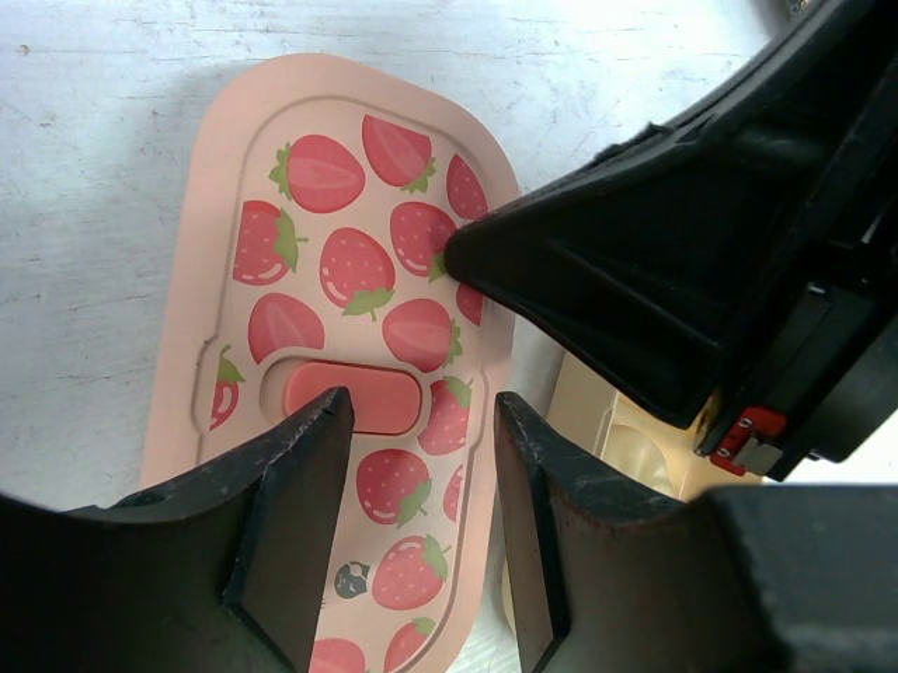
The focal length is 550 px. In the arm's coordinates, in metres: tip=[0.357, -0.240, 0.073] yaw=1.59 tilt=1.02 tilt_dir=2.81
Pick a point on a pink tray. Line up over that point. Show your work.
Pink tray: pixel (334, 174)
Going straight down, the gripper lands at: (401, 401)
Gap right in the picture ≈ -0.021 m
Gap up in the picture ≈ 0.062 m
Picture right, in the arm's axes = (cos(yaw), sin(yaw)) = (cos(1.59), sin(1.59)) = (-0.019, 1.000)
Picture up, in the arm's axes = (-sin(yaw), cos(yaw)) = (-1.000, -0.019)
Move = gap right · picture right + gap up · picture up = -0.021 · (-0.019, 1.000) + 0.062 · (-1.000, -0.019) = (-0.062, -0.022) m
Goal = tip + move = (0.357, -0.240) + (-0.062, -0.022) = (0.295, -0.262) m
Length of the move = √((-0.062)² + (-0.022)²) = 0.066 m
Lined up to begin with (within 0.02 m)? 0.066 ≥ 0.02, so no
